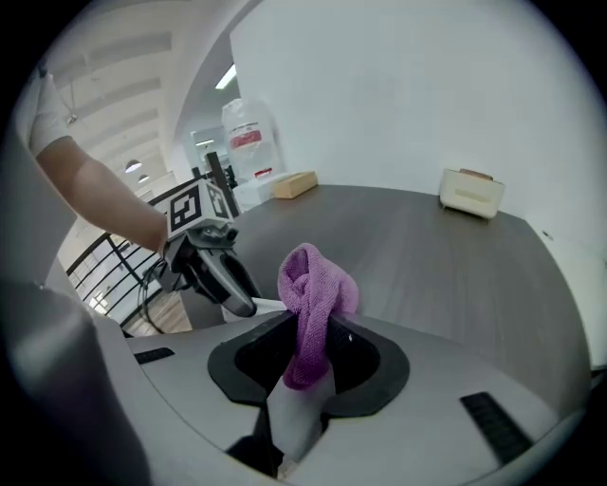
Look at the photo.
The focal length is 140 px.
Q1. Camera distance of the purple cloth at x=312, y=290? Reply in plain English.
A1. About 4in.

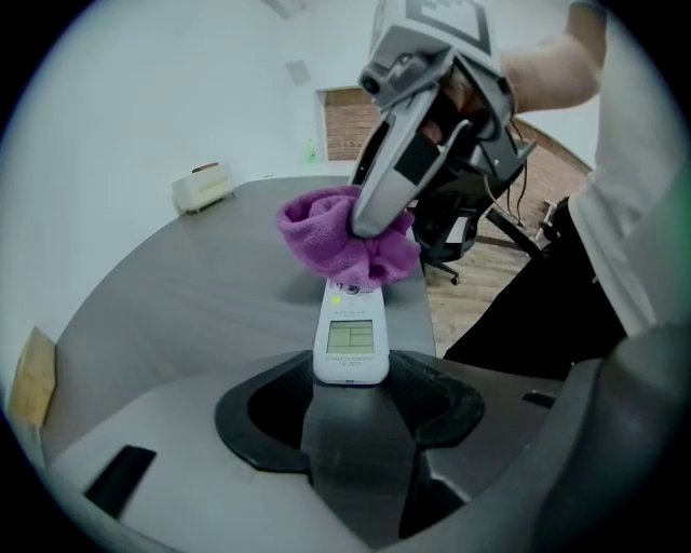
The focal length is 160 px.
Q2. Camera distance of the cloth at x=343, y=240? Reply in plain English.
A2. About 4in.

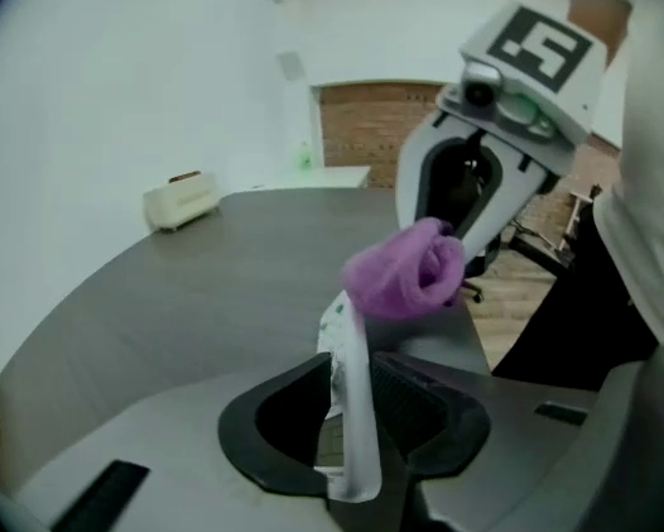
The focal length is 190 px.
Q3. Camera distance of the surface at x=371, y=151? Reply in plain English.
A3. About 56in.

